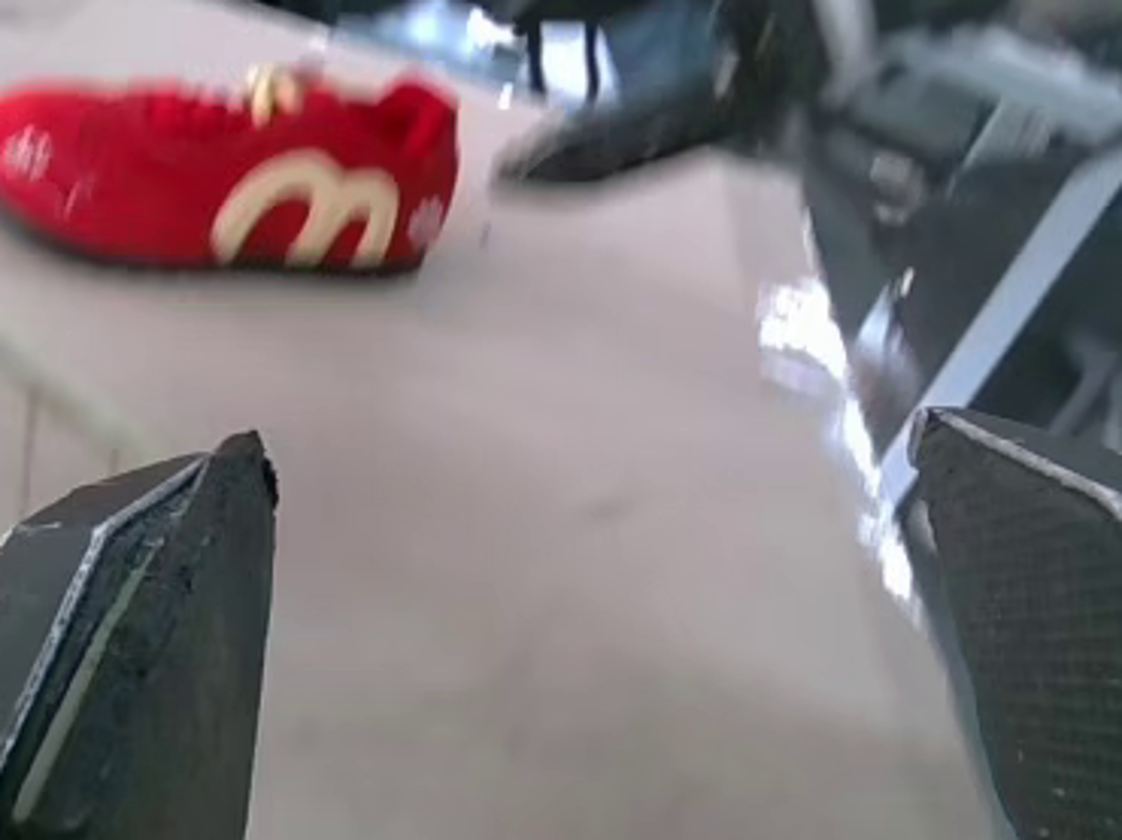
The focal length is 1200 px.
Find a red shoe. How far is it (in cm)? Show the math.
Pixel: (301, 174)
Edges: (213, 265), (216, 99)
Size in pixels = √((216 − 213)² + (265 − 99)²) = 166 px
Real size ≈ 5.5 cm
Depth = focal length × real size ÷ size in pixels = 1200 × 5.5 ÷ 166 = 39.8 cm
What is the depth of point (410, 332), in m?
0.425
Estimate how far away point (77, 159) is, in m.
0.381
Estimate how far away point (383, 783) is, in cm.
27.5
